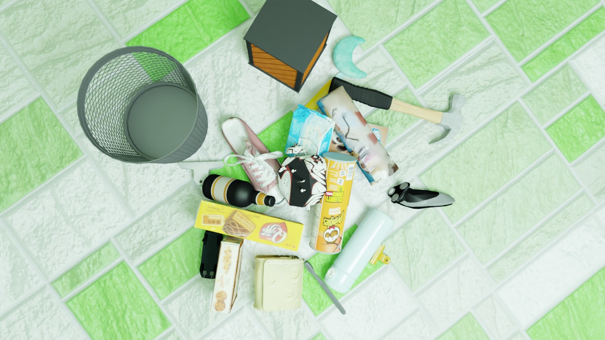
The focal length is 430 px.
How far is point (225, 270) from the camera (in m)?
0.92
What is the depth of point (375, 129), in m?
1.01
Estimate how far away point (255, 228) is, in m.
0.93
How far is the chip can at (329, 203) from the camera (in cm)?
96.4
